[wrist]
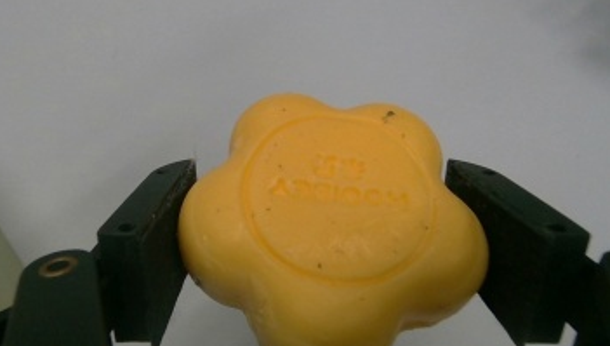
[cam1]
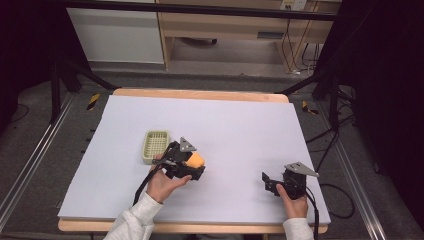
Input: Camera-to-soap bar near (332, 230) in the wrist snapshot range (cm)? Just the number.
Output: 6.8
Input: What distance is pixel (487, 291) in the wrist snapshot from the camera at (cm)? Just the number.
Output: 8.3
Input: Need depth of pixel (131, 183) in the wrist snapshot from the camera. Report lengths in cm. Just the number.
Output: 17.7
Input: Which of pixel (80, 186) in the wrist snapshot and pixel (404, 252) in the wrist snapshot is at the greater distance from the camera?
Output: pixel (80, 186) in the wrist snapshot
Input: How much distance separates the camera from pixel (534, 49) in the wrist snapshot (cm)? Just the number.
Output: 22.8
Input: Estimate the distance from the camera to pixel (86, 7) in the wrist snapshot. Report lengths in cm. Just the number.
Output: 21.7
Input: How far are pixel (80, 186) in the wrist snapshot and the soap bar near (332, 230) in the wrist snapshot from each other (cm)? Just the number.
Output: 15.6
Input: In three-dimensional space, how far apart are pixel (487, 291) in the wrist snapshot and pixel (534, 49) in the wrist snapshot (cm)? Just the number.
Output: 19.9
